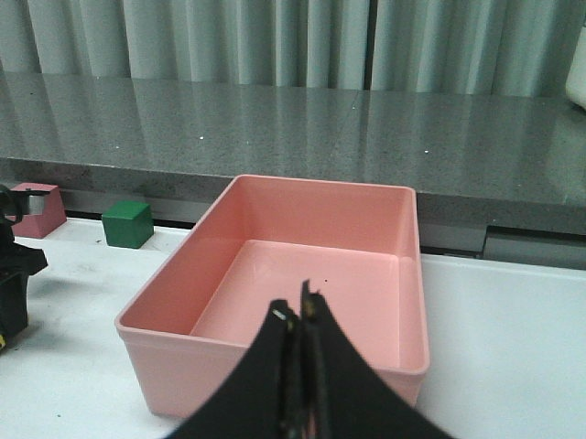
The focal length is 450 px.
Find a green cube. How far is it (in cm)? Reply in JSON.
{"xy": [126, 221], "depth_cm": 62.1}
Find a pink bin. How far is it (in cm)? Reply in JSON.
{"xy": [273, 233], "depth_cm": 63.7}
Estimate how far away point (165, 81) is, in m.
1.226
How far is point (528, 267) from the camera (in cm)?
59.8
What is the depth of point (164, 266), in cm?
42.0
